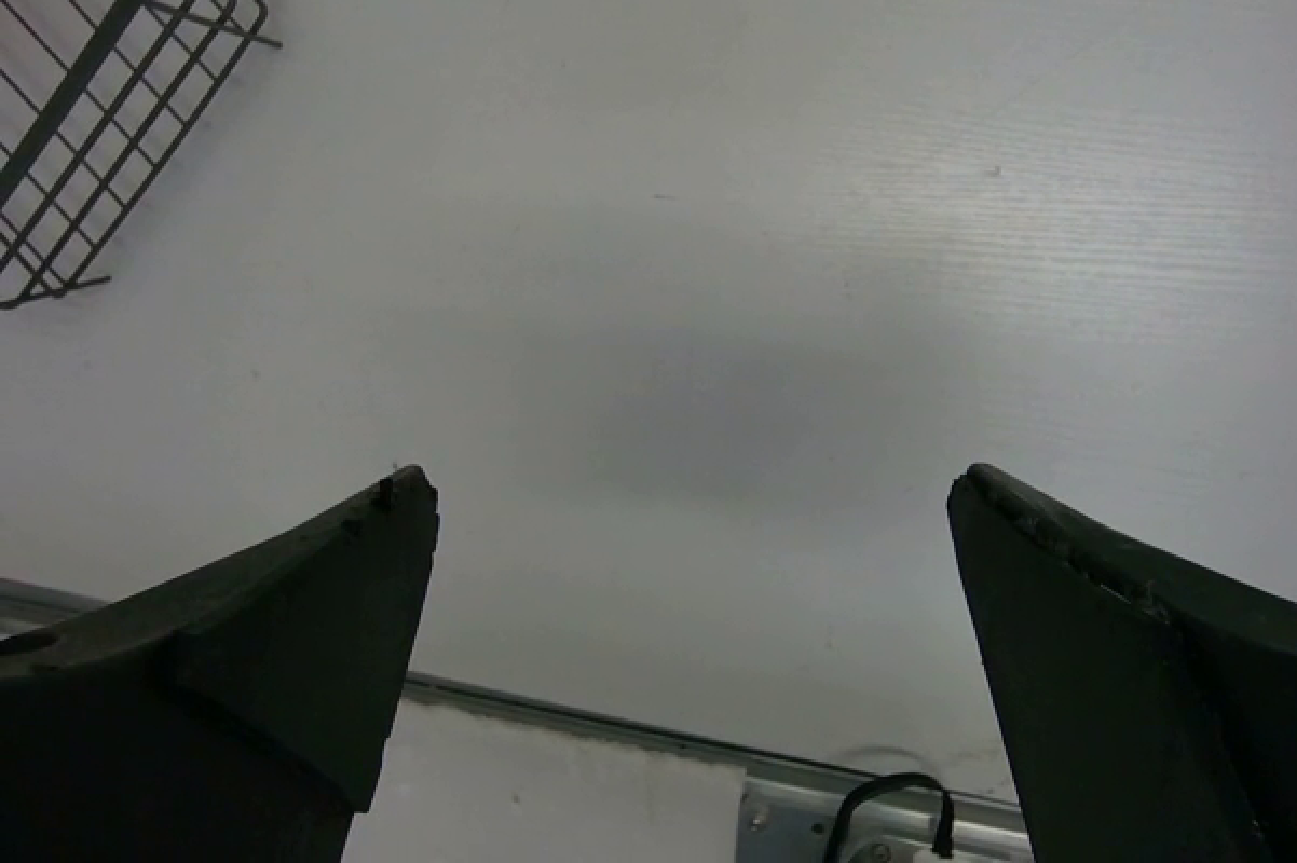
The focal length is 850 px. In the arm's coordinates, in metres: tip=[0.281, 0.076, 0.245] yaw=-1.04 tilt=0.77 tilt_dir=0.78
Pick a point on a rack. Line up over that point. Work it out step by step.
Rack: pixel (126, 20)
Spot straight below the gripper: (823, 347)
Gap right in the picture ≈ -0.267 m
Gap up in the picture ≈ 0.139 m
Picture right, in the arm's axes = (cos(yaw), sin(yaw)) = (cos(-1.04), sin(-1.04)) = (0.506, -0.862)
Picture up, in the arm's axes = (-sin(yaw), cos(yaw)) = (0.862, 0.506)
Move = gap right × picture right + gap up × picture up = -0.267 × (0.506, -0.862) + 0.139 × (0.862, 0.506) = (-0.015, 0.300) m
Target = tip + move = (0.281, 0.076) + (-0.015, 0.300) = (0.266, 0.376) m
Distance to move = √((-0.015)² + 0.300²) = 0.300 m
Lined up already (within 0.02 m)? 0.300 ≥ 0.02, so no
